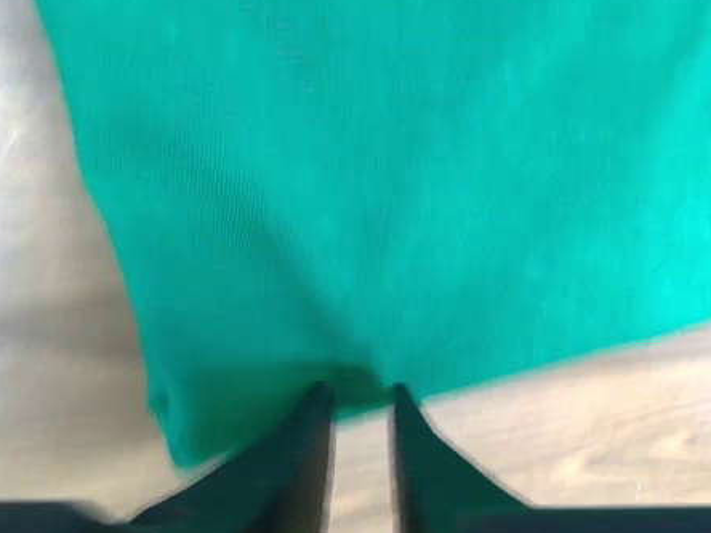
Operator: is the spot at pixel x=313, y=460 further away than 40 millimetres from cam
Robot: Yep
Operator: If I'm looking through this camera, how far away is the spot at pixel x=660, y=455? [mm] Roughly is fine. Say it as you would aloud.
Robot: Two hundred twenty-one millimetres
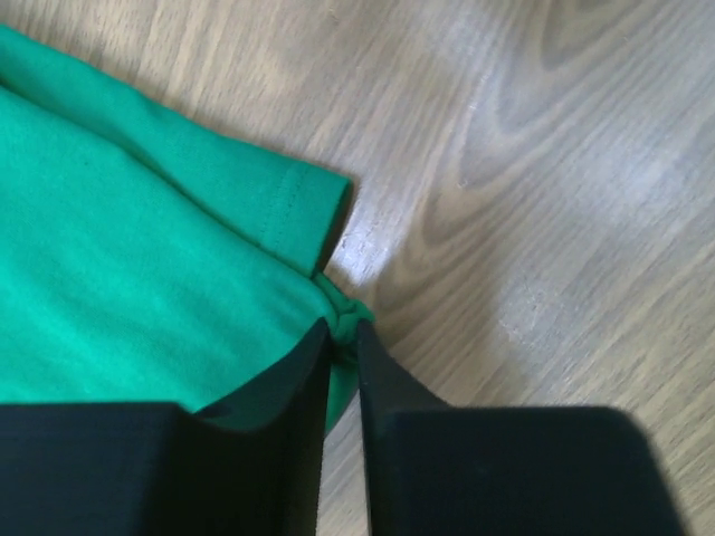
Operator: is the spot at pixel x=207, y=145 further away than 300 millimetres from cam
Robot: Nope
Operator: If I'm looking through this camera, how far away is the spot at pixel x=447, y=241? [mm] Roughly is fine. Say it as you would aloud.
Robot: One hundred forty-one millimetres
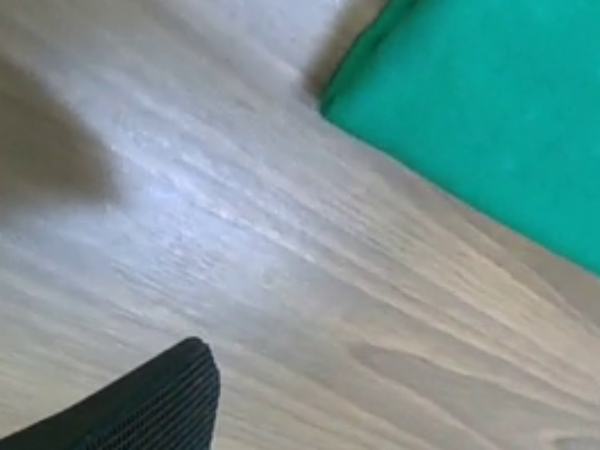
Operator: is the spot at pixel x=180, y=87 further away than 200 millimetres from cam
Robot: Nope
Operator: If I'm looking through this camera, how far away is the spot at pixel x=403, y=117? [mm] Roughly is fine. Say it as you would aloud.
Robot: One hundred seventy-three millimetres
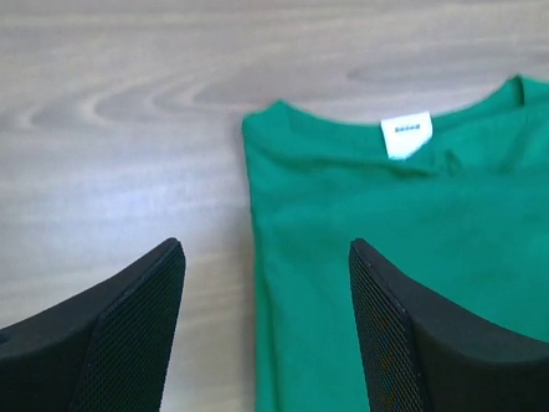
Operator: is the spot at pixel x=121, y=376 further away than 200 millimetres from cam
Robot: Nope
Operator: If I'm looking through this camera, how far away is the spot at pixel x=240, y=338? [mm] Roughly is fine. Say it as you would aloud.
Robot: Two hundred eighty-seven millimetres
